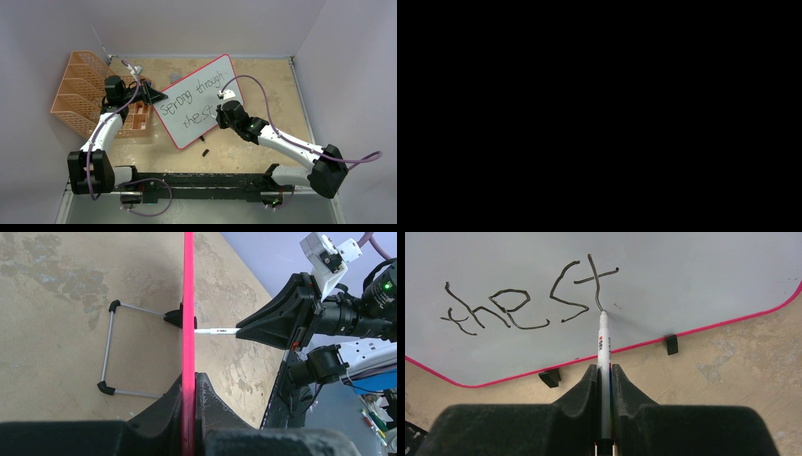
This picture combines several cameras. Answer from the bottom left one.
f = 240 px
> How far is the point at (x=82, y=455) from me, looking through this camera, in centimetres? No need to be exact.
3 centimetres
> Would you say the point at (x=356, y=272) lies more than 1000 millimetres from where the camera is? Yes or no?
No
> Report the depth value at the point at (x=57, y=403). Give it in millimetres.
300 millimetres
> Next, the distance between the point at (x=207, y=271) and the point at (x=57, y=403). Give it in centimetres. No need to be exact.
47 centimetres
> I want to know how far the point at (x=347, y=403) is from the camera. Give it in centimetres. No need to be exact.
84 centimetres
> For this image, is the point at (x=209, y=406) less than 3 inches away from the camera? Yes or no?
No
